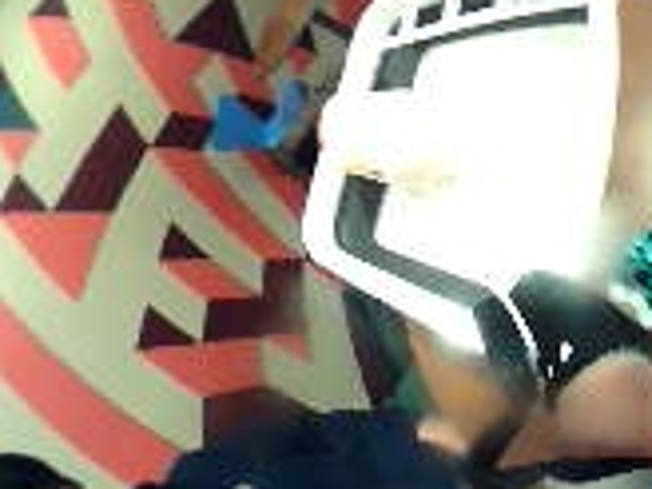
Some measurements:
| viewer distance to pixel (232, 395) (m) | 1.2 |
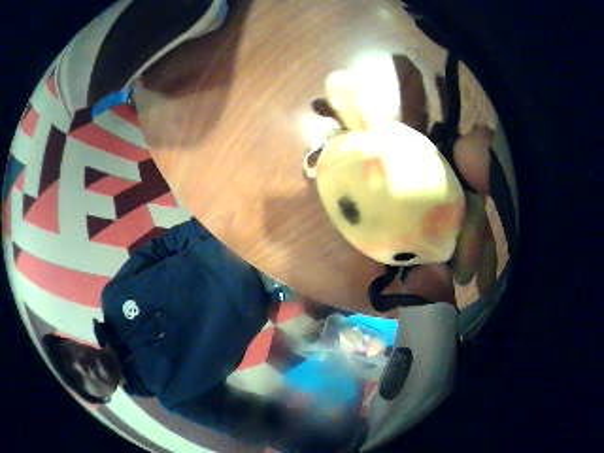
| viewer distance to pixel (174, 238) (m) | 0.4 |
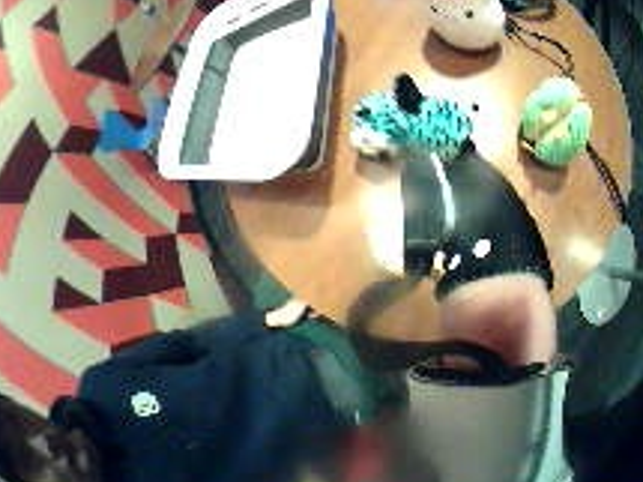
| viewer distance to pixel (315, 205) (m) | 0.3 |
